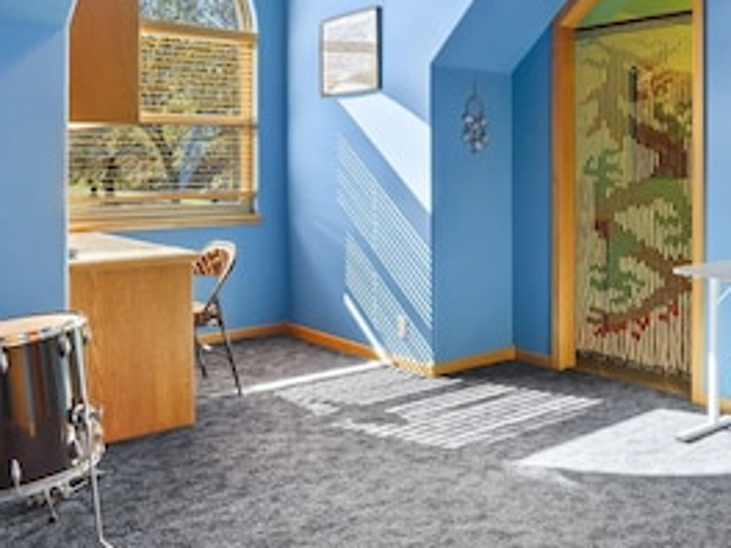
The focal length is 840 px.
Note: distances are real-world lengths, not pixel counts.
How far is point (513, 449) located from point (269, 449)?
3.36 feet

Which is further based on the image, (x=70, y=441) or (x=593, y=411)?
(x=593, y=411)

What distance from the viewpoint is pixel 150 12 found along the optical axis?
17.8ft

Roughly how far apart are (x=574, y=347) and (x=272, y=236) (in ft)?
7.27

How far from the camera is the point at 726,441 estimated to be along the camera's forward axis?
3.59m

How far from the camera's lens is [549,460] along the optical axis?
11.4ft

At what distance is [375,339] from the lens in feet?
17.2

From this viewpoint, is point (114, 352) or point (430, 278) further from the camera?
point (430, 278)

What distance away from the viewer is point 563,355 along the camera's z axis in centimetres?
496

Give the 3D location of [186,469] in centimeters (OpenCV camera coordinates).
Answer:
(-68, 74, 353)

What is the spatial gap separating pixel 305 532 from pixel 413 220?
230 cm

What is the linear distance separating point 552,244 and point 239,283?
2180 mm

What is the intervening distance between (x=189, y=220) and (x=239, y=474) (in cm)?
251

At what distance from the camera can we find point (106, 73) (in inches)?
144

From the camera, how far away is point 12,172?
3.47 meters

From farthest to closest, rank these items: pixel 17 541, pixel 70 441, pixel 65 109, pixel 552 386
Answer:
1. pixel 552 386
2. pixel 65 109
3. pixel 17 541
4. pixel 70 441

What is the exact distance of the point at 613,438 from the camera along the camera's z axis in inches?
146

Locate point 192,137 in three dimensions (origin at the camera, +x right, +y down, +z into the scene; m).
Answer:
(-1.13, -0.93, 5.67)

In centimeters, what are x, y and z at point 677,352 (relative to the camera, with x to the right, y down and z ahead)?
(170, 42, 450)

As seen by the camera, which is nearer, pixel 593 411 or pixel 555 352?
pixel 593 411

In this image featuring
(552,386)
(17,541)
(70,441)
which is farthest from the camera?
(552,386)

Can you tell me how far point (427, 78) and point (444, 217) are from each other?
79 centimetres

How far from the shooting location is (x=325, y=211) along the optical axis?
5.58 meters
